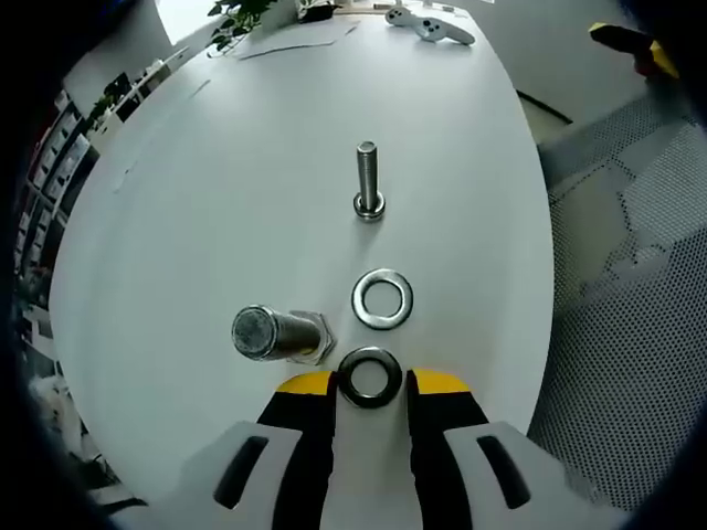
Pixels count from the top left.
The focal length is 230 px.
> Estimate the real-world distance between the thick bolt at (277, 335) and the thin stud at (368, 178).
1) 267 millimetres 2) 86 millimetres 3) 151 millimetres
2
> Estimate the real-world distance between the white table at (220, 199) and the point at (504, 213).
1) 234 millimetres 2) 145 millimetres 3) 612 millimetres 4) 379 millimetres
1
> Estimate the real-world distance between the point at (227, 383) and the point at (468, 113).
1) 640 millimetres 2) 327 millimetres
2
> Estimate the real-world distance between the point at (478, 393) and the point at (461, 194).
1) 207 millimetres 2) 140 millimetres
2
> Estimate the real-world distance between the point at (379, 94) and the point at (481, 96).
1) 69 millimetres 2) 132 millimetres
2
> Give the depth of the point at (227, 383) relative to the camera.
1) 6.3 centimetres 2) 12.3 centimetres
2
